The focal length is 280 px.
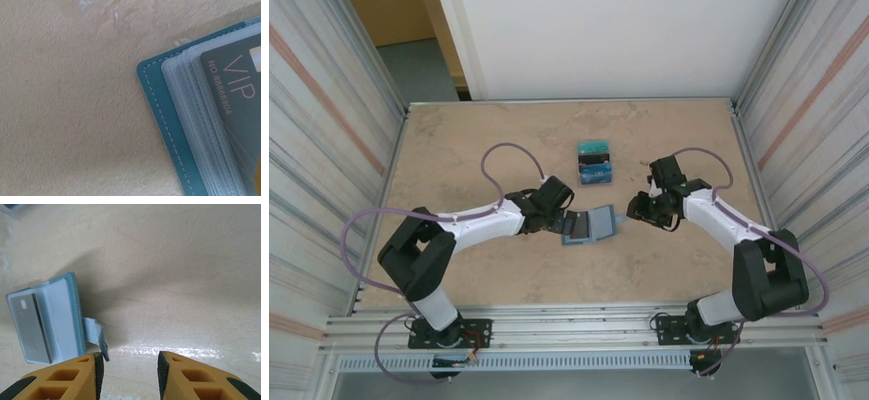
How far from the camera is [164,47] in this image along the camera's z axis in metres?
0.14

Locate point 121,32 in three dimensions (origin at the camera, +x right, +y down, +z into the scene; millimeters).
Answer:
(-4, -33, 136)

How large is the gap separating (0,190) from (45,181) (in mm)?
23

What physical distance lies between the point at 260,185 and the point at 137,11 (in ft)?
0.30

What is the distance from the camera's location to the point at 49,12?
133mm

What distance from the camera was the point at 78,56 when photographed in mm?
136

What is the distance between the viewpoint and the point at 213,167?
0.442ft

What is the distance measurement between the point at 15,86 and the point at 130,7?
7.0 cm

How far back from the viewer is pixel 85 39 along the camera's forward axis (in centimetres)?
13.5

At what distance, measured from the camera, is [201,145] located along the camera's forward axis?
0.441 ft

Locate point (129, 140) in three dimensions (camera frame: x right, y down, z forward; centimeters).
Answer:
(-0.1, 2.1, 14.0)

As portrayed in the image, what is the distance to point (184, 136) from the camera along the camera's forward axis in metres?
0.14

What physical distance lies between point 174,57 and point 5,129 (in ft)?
0.29

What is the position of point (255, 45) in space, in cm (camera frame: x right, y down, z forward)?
(5.7, -2.4, 12.6)

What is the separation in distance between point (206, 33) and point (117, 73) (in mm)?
49

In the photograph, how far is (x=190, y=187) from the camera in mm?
139

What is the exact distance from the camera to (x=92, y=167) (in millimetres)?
139

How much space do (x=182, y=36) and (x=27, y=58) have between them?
7.9 centimetres
